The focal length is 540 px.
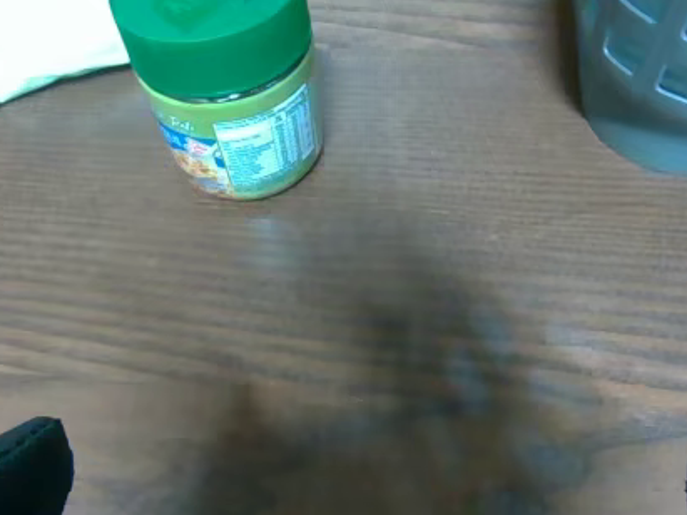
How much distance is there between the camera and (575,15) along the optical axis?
0.916ft

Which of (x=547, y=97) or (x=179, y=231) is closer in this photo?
(x=179, y=231)

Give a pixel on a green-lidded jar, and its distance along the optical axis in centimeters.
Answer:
[228, 81], 18.1 centimeters

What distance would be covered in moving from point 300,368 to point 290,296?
0.097ft

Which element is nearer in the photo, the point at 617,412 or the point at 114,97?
the point at 617,412

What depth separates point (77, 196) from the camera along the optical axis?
241mm

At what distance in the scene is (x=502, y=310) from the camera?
0.204 m

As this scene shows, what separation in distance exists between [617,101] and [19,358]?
25.2 centimetres

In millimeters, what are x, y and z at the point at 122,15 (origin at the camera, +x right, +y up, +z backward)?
(-73, 80, -176)

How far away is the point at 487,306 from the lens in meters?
0.205

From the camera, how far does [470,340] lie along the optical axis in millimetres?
198

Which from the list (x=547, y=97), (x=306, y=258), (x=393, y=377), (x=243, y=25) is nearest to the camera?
(x=243, y=25)

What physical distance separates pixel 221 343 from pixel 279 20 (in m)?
0.115

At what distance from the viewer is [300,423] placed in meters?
0.185

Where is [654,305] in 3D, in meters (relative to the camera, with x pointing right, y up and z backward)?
(0.115, -0.018, -0.202)

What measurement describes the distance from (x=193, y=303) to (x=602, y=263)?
0.160m

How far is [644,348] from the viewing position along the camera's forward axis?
0.194 metres

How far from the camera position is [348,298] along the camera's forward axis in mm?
209
